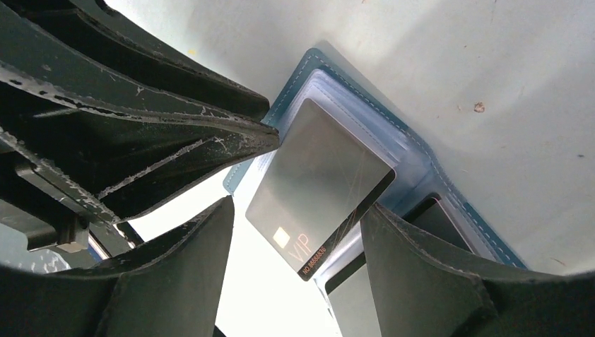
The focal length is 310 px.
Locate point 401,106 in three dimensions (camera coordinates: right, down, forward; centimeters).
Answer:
(4.6, -2.8, 13.5)

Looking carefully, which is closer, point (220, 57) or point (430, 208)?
point (430, 208)

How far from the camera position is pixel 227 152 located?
0.139 meters

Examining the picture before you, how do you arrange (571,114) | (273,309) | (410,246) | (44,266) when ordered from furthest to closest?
1. (44,266)
2. (273,309)
3. (571,114)
4. (410,246)

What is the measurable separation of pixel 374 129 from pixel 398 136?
11mm

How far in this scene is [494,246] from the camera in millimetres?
134

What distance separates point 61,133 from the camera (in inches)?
3.89

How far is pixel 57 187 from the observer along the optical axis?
0.101 m

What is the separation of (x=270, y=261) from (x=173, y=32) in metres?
0.153

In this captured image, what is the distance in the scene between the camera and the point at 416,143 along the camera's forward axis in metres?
0.134

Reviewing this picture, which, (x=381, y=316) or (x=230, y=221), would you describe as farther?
(x=230, y=221)

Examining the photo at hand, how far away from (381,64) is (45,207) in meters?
0.142

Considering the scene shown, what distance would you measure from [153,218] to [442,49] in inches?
9.07

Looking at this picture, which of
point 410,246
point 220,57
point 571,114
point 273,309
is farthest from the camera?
point 273,309

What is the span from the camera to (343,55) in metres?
0.139

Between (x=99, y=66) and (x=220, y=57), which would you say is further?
(x=220, y=57)

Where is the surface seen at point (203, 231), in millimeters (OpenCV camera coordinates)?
(-32, 21, 102)

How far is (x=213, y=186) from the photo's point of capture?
20.2 centimetres

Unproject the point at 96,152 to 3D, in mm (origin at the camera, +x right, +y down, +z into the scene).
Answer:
(-75, -6, 113)

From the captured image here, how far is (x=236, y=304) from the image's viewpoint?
0.232m

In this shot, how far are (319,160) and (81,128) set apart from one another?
0.094 meters

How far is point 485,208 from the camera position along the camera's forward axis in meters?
0.132

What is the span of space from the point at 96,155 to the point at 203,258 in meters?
0.058
